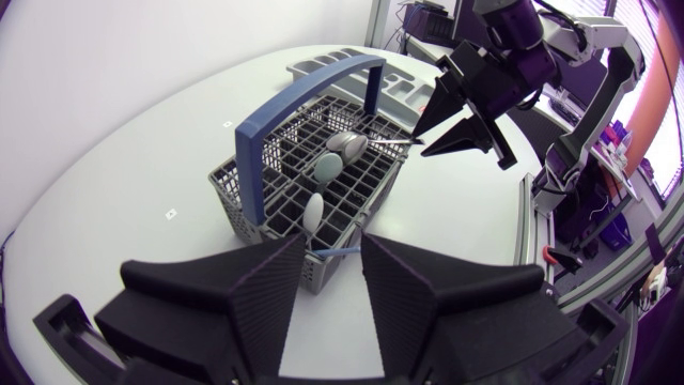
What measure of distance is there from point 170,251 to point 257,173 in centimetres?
23.8

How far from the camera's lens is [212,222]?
0.318 m

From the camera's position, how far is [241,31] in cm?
64.7

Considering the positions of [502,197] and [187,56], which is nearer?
[502,197]

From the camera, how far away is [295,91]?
0.161 metres

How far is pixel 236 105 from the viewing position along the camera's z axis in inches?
20.75

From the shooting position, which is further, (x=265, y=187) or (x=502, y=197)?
(x=502, y=197)

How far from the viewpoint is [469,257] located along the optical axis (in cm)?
32.1

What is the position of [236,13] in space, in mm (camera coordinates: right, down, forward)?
(-297, -502, 590)

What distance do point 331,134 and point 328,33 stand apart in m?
0.973

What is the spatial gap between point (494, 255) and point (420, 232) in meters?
0.145

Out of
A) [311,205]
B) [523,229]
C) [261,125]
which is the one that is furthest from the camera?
[523,229]

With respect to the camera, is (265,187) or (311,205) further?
(265,187)

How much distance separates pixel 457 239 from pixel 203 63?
2.561 feet

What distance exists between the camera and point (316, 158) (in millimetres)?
253

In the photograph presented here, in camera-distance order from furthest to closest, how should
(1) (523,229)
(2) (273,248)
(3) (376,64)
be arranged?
(1) (523,229)
(3) (376,64)
(2) (273,248)

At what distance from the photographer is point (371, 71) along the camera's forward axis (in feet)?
0.900

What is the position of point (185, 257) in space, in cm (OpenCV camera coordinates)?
(-20.1, 11.3, 27.5)

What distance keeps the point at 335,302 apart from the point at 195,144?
38.2 centimetres

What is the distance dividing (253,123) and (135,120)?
0.571m

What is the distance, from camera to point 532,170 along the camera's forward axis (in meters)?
0.499

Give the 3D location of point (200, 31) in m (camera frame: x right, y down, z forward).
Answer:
(-0.376, -0.409, 0.528)

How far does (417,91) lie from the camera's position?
60.9 cm
